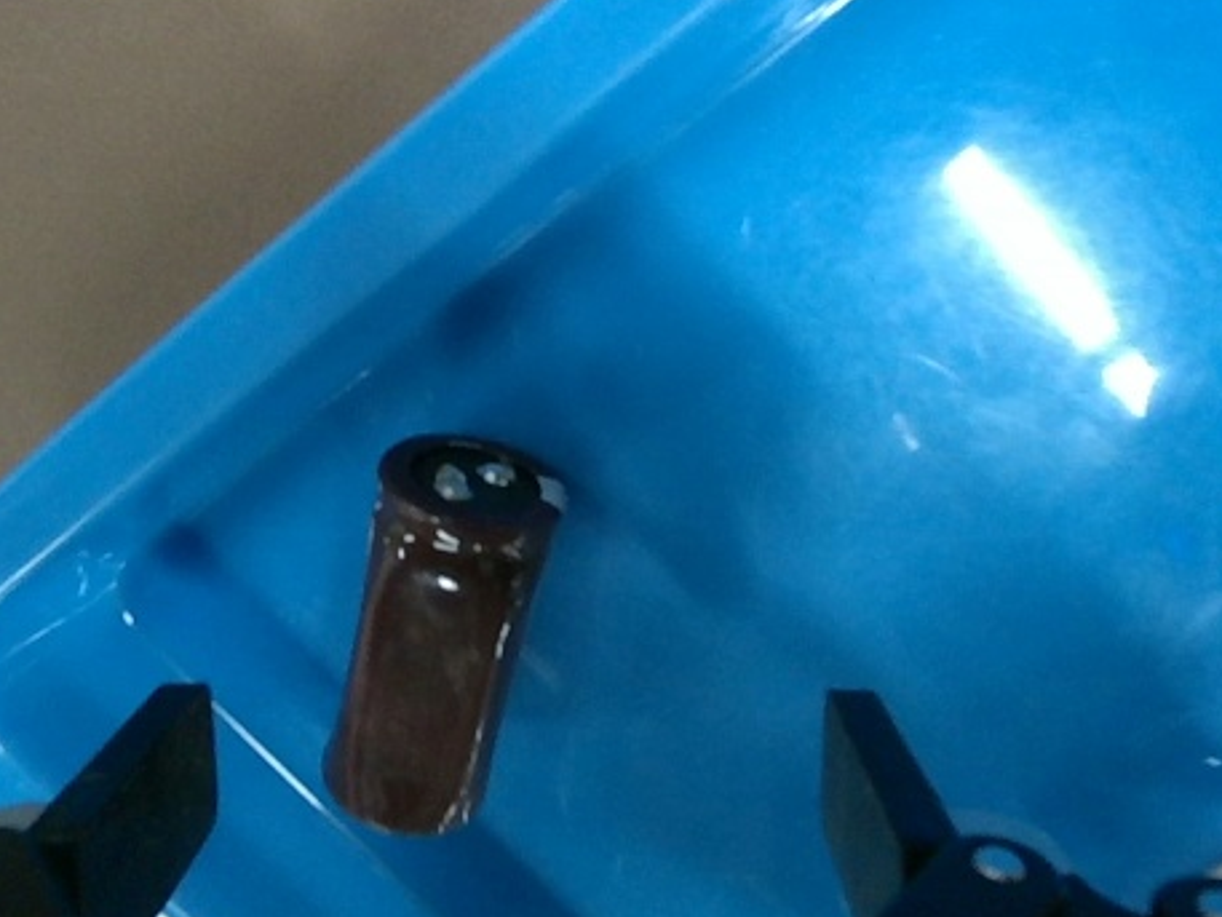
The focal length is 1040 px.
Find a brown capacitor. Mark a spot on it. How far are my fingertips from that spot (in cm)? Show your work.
Where the fingertips would meet: pixel (518, 748), depth ≈ 16.4 cm
Brown capacitor: pixel (463, 517), depth ≈ 15.3 cm
Forward = object depth - fingertip depth = 15.3 - 16.4 = -1.1 cm
Right of the fingertips ≈ -0.7 cm
Down from the fingertips ≈ -3.8 cm
Distance = sqrt(forward^2 + right^2 + down^2) = sqrt((-1.1)^2 + (-0.7)^2 + (-3.8)^2) = 4.0 cm
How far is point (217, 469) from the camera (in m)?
0.179
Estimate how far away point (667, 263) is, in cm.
16.3
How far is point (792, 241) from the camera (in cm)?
16.0
